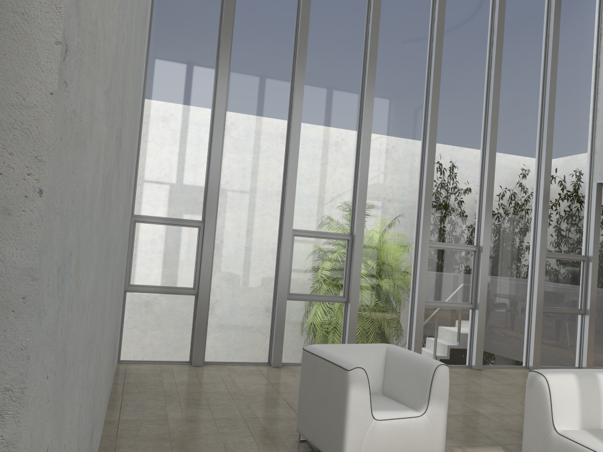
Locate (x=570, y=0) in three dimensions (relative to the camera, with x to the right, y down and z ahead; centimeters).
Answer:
(390, -326, 755)

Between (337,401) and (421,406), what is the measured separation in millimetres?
630

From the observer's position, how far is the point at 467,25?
7.05 m

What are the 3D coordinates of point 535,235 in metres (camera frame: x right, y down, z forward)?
(3.26, 0.14, 7.27)

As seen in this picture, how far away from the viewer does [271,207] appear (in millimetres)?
6220

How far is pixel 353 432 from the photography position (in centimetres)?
319

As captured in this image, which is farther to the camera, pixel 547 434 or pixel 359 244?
pixel 359 244

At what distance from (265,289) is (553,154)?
4.54 meters

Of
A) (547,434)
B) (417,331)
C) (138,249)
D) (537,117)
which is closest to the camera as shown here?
(547,434)

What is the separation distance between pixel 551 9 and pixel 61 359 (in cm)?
812

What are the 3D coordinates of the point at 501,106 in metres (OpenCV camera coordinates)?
(2.75, -1.64, 7.18)

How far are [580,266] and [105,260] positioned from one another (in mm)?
7106

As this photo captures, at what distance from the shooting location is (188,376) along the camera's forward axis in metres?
5.36

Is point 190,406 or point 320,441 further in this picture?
point 190,406

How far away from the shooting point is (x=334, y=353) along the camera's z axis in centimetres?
356

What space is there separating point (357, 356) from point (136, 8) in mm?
2749

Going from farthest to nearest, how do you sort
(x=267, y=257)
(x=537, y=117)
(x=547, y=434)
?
1. (x=537, y=117)
2. (x=267, y=257)
3. (x=547, y=434)

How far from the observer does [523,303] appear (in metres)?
7.23

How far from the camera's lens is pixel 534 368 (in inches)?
280

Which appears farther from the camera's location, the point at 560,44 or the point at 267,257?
the point at 560,44

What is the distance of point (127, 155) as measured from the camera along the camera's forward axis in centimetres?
362

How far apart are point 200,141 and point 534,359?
17.3 feet

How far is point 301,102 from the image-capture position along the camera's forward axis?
623cm
